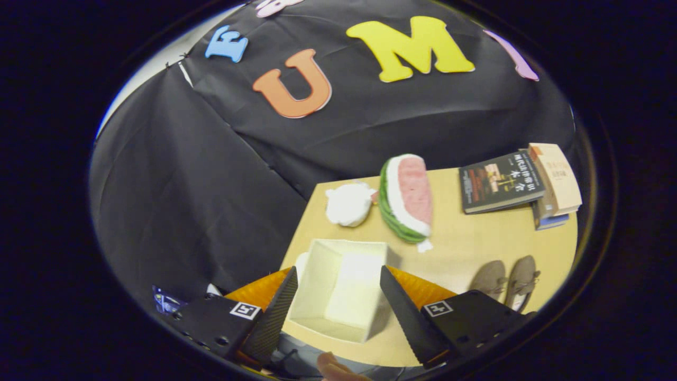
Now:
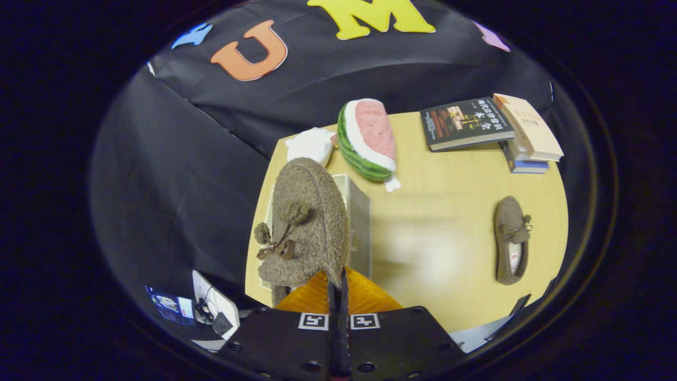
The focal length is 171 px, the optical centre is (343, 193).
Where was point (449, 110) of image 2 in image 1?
[487, 168]
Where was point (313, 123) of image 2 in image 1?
[353, 170]
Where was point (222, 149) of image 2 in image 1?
[260, 182]
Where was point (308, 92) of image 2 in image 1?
[351, 140]
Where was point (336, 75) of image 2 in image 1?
[379, 125]
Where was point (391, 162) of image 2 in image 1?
[427, 228]
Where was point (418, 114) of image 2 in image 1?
[456, 171]
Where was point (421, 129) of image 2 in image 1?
[458, 189]
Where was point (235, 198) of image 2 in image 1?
[266, 231]
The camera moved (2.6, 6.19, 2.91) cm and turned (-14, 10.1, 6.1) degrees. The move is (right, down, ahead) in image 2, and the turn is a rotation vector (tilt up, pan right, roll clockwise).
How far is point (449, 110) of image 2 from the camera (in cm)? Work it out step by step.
Match in image 1: (487, 168)
Lens distortion: too large to triangulate
Estimated depth ≈ 38.2 cm
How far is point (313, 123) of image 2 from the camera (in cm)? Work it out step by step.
Match in image 1: (353, 170)
Lens distortion: too large to triangulate
Estimated depth ≈ 72.6 cm
